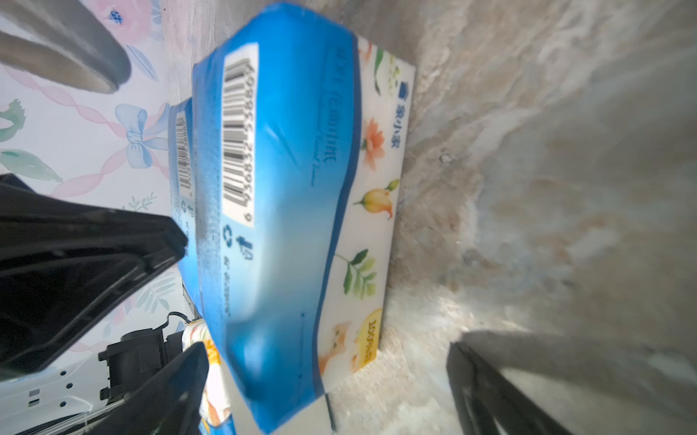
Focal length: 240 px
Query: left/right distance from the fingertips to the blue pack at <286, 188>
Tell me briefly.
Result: Roughly 1.5 centimeters left.
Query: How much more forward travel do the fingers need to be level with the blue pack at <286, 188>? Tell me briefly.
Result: Looks like 0.9 centimeters.
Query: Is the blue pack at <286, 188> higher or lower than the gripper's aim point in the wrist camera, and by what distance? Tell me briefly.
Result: Approximately 6.2 centimeters up.
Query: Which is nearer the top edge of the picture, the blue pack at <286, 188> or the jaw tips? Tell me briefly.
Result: The blue pack at <286, 188> is nearer the top of the picture than the jaw tips.
